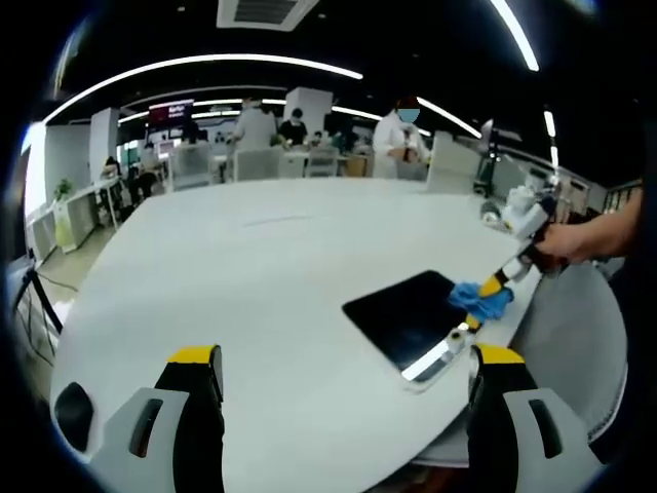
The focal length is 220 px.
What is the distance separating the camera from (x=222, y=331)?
245 mm

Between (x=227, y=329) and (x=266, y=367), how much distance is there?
0.267 ft

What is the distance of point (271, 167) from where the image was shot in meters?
1.969

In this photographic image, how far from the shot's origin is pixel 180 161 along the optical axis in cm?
161.2

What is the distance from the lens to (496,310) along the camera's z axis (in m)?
0.290

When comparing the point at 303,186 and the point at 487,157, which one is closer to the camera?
the point at 303,186

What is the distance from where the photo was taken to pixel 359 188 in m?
1.125

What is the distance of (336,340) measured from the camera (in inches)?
10.24

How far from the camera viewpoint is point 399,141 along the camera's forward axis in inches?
64.44

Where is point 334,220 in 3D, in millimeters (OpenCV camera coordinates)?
(-13, -87, 645)

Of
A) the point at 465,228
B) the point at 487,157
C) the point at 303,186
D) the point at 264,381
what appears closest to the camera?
the point at 264,381

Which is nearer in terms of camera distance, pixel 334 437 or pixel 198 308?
pixel 334 437

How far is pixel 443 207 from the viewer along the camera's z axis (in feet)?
3.249

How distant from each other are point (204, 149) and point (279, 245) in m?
2.000

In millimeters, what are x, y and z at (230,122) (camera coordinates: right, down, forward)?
(-2498, -2924, 3961)

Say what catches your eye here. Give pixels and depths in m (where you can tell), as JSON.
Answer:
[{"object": "small crumpled blue cleaning cloth", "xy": [484, 299], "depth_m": 0.313}, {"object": "big white round worktop", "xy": [267, 277], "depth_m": 0.363}, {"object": "flat dark rectangular mirror", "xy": [411, 317]}]

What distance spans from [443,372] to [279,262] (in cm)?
33.6

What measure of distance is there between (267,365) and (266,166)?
205.2 cm
